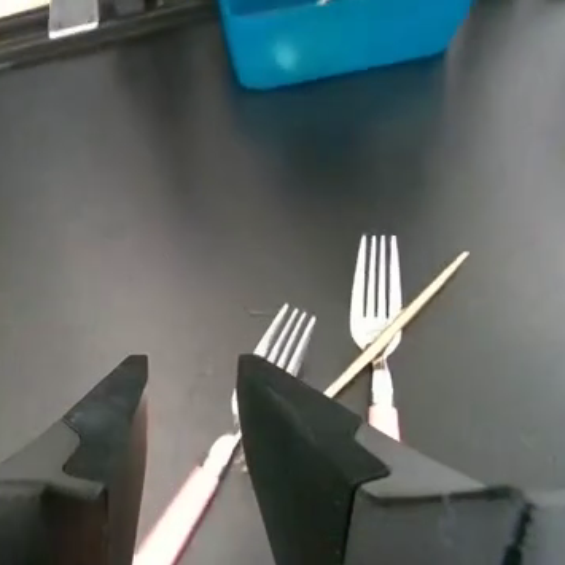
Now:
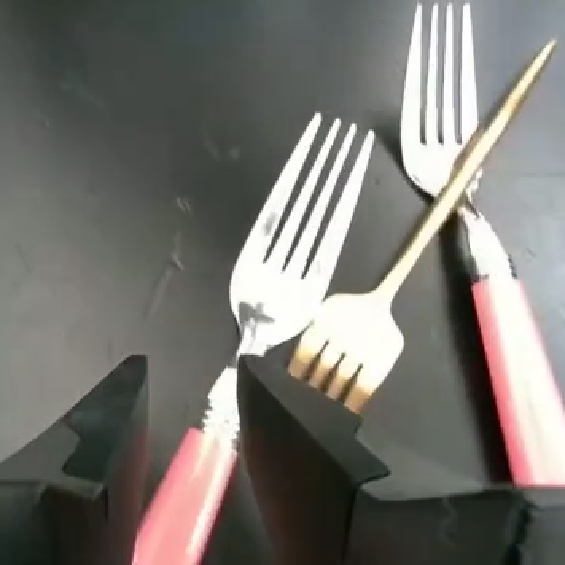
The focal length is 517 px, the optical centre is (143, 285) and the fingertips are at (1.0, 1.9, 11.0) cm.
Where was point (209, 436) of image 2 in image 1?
[207, 473]
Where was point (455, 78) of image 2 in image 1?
[387, 276]
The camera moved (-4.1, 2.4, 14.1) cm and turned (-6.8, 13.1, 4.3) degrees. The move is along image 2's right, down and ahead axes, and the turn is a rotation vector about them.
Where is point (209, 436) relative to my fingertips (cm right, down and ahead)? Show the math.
Same point in image 1: (207, 473)
Lens distortion: small
Without the rotation = (207, 473) rotated by (6.8, -13.1, -4.3) degrees = (99, 405)
Disparity in x = 99 − 209 = -110 px
Pixels from centre = 99 − 143 = -44 px
Depth = (focal length × move right − pixels from centre × move ahead) / disparity = (517 × (-4.1) − (-44) × 14.1) / (-110) = (-2119.7 − (-620.4)) / (-110) = -1499.3 / (-110) = 13.6 cm
Right of the camera = (x − centre x) × depth / focal length = (209 − 143) × 13.6 / 517 = 1.7 cm
Down from the camera = (y − centre y) × depth / focal length = (436 − 285) × 13.6 / 517 = 4.0 cm
From the fingertips = (right, down, depth) − fingertips = (1.7, 4.0, 13.6) − (1.0, 1.9, 11.0) = (0.7, 2.1, 2.6) cm
Between the fingers? no
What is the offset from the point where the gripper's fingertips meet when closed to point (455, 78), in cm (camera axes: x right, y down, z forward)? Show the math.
Same point in image 1: (387, 276)
Lens distortion: small
Without the rotation = (387, 276) rotated by (6.8, -13.1, -4.3) degrees = (253, 204)
Disparity in x = 253 − 455 = -202 px
Pixels from centre = 253 − 143 = 110 px
Depth = (focal length × move right − pixels from centre × move ahead) / disparity = (517 × (-4.1) − 110 × 14.1) / (-202) = (-2119.7 − 1551) / (-202) = -3670.7 / (-202) = 18.2 cm
Right of the camera ≈ 11.2 cm
Down from the camera ≈ -7.4 cm
From the fingertips = (right, down, depth) − fingertips = (11.2, -7.4, 18.2) − (1.0, 1.9, 11.0) = (10.2, -9.3, 7.2) cm
Between the fingers? no
